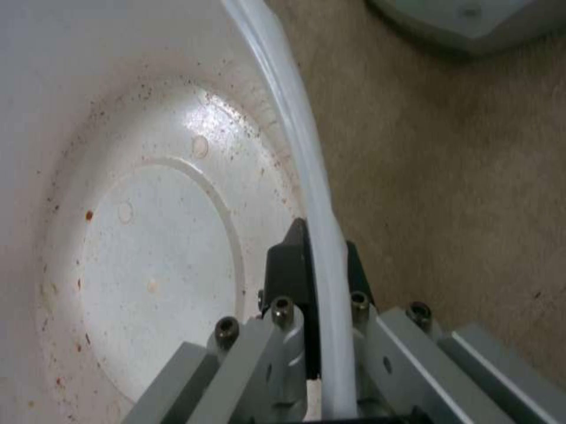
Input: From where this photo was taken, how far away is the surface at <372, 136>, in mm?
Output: The surface at <372, 136> sits about 687 mm away.
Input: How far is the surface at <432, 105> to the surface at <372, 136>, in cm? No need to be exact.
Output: That's roughly 13 cm.
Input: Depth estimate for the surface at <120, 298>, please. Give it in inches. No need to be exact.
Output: Depth: 8 in.
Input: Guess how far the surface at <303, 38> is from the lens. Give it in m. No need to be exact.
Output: Roughly 0.75 m from the viewpoint.
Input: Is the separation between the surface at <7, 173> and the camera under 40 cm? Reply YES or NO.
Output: YES
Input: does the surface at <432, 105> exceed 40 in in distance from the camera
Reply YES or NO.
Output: NO
